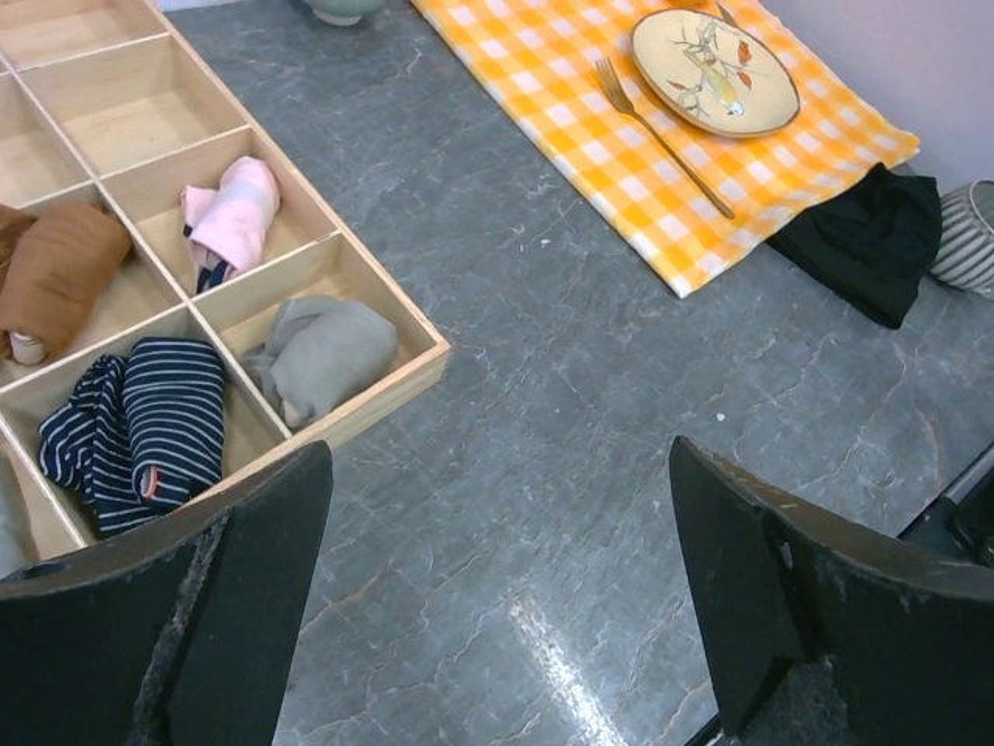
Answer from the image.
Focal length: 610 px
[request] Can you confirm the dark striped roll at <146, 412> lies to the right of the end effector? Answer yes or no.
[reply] no
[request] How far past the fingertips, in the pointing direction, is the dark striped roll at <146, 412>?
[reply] 111 mm
